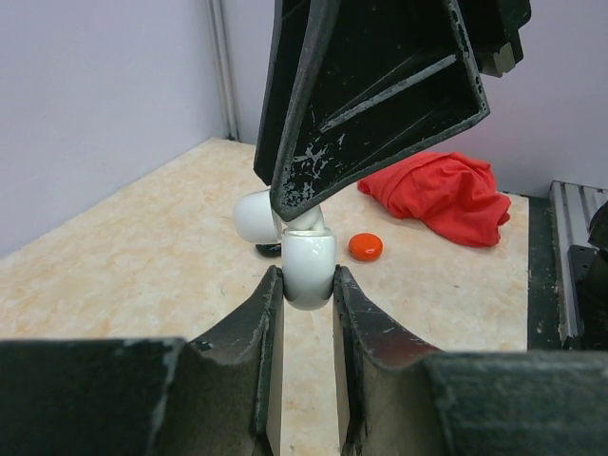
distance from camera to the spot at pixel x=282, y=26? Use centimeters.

~13.8 cm.

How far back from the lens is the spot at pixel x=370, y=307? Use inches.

~4.1 in.

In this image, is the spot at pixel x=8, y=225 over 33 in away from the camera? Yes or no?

No.

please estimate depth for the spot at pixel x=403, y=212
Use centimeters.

~59.8 cm.

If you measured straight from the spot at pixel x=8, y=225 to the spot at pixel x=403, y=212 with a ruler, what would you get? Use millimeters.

~604 mm.

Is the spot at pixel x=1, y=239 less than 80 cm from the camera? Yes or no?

Yes.

